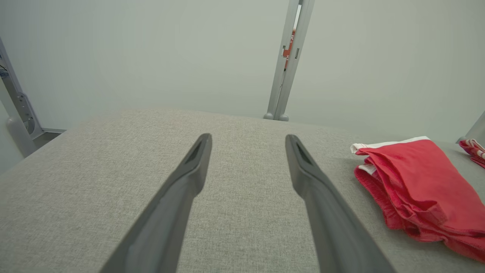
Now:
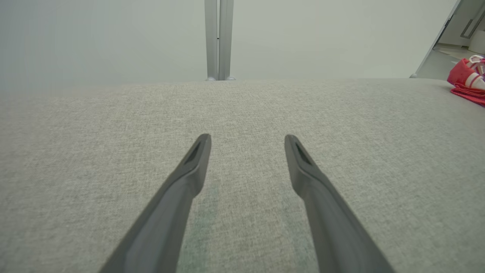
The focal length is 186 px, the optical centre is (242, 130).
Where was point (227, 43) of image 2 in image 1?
[287, 90]
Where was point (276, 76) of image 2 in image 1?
[322, 120]
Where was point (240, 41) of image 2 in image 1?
[297, 90]
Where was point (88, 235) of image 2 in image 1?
[236, 183]
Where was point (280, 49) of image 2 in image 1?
[329, 100]
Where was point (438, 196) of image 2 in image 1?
hidden
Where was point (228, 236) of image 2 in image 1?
[292, 197]
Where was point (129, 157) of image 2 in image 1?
[244, 157]
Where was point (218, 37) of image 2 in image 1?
[281, 84]
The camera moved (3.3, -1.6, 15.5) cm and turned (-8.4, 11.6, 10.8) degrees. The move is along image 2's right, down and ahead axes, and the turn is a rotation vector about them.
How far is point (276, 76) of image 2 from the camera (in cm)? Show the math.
Same point in image 1: (322, 120)
Lens distortion: small
Without the rotation = (322, 120) rotated by (8.4, -11.6, -10.8) degrees = (276, 83)
Parallax in y = 83 - 76 = 7 px, too small to triangulate
Depth by eye ≈ 65.9 cm
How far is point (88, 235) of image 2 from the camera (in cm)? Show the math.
Same point in image 1: (236, 183)
Lens distortion: too large to triangulate
Depth by eye ≈ 9.2 cm
